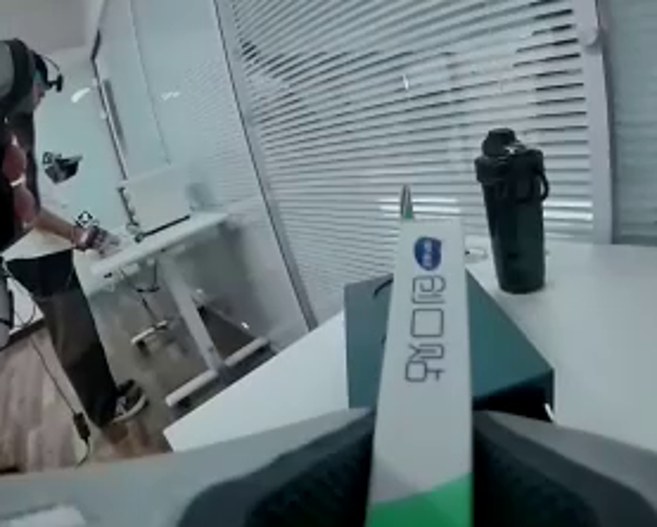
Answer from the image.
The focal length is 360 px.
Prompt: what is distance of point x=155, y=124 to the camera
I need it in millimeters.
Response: Point x=155, y=124 has a depth from the camera of 2068 mm.

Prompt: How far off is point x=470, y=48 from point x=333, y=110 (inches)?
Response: The actual distance between point x=333, y=110 and point x=470, y=48 is close to 16.6 in.

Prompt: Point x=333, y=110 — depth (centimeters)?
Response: From the viewpoint of this photo, point x=333, y=110 is 88.3 cm away.

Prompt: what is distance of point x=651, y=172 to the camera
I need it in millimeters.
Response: The camera sees point x=651, y=172 at a depth of 390 mm.

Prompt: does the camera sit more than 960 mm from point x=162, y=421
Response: yes

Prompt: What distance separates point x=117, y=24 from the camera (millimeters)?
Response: In camera coordinates, point x=117, y=24 has a depth of 2082 mm.

